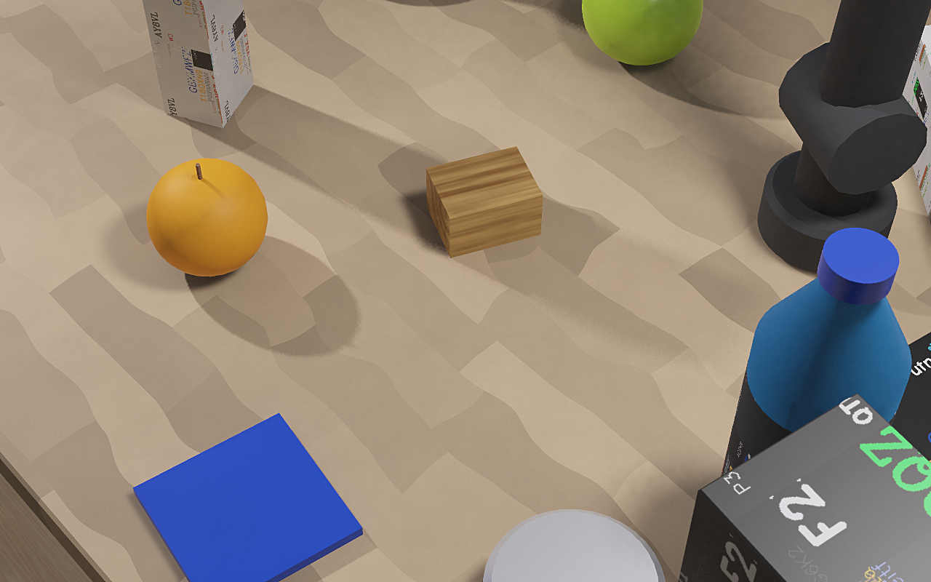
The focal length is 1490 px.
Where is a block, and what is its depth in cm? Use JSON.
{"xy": [484, 201], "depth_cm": 84.9}
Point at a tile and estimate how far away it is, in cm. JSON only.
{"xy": [248, 508], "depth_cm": 74.6}
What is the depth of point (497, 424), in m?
0.788
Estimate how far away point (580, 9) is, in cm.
101.4
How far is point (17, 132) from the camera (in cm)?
93.4
